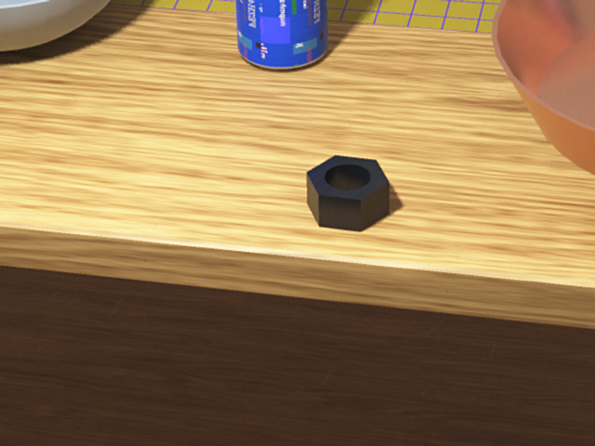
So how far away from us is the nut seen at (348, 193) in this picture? It's roughly 1.12m from the lens.
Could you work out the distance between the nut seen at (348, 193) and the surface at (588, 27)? 0.24m or so.
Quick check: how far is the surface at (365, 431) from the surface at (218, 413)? That's roughly 0.14m.
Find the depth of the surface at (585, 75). Around 1.24m.
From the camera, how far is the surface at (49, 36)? Roughly 1.26m from the viewpoint.
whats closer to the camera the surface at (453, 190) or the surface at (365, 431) The surface at (453, 190).
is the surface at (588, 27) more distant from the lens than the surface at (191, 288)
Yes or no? no
